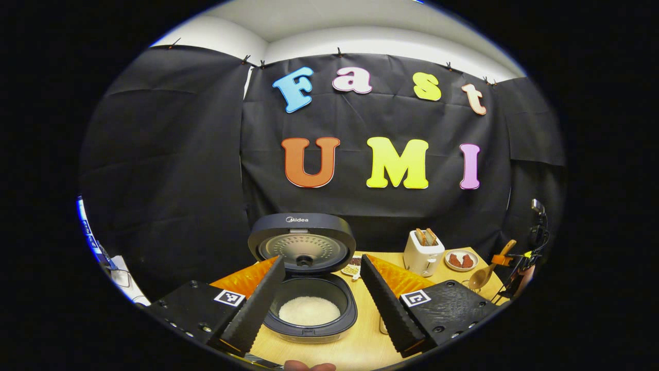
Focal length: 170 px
[request] Along the camera's optical axis, how much farther is the rice cooker at (308, 304) than the spot at pixel (351, 243)? A rough figure will do.
[reply] Roughly 64 millimetres.
[request] When you look at this photo, can you tell me which of the two, the spot at pixel (382, 197) or the spot at pixel (315, 272), is positioned farther away from the camera that took it?
[reply] The spot at pixel (382, 197).
[request] Can you tell how far the spot at pixel (231, 244) is from the camera? A rough figure will do.
[reply] Roughly 791 millimetres.
